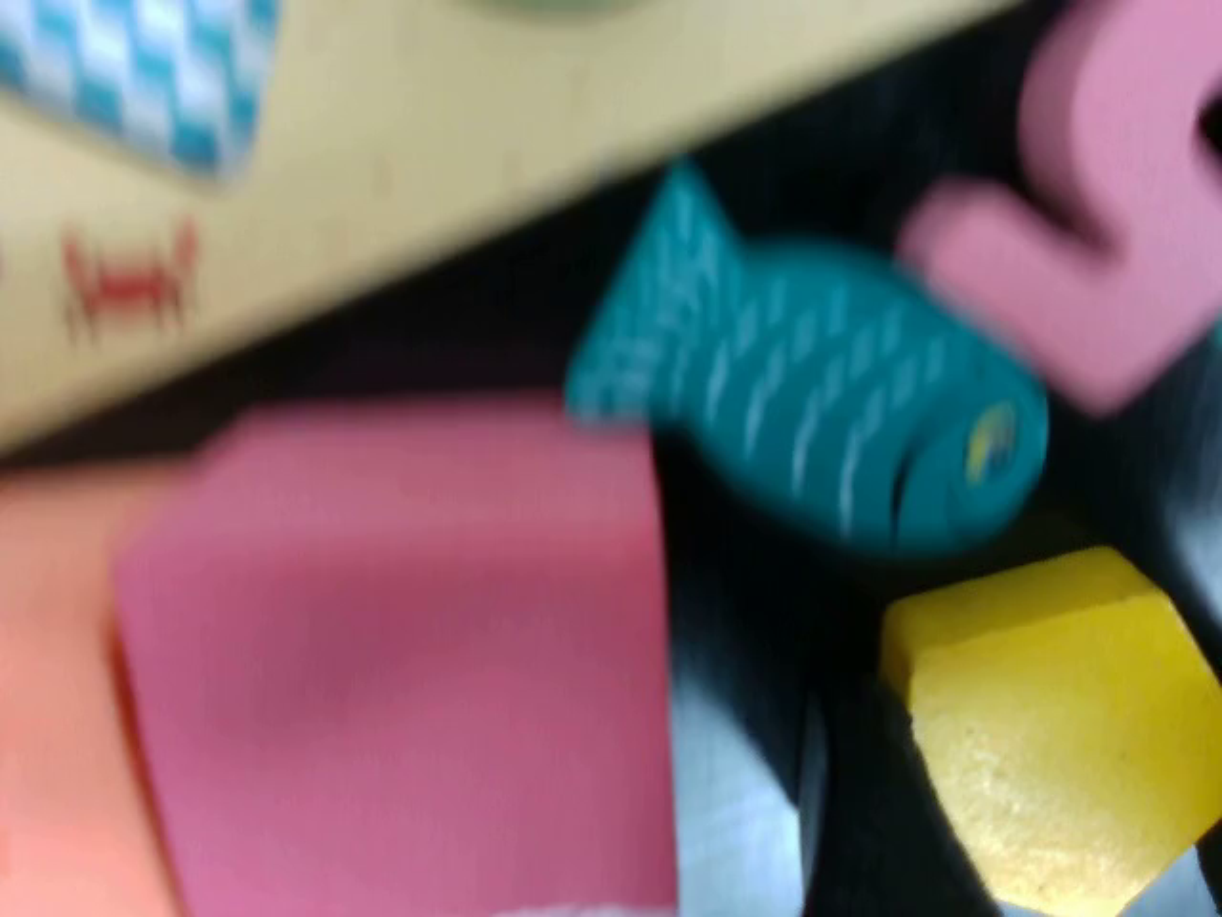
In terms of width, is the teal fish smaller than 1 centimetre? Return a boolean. false
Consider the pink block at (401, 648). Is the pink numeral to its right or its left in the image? right
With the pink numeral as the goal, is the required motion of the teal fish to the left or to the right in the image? right
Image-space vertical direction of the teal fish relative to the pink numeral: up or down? down
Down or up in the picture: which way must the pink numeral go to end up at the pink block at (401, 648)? down
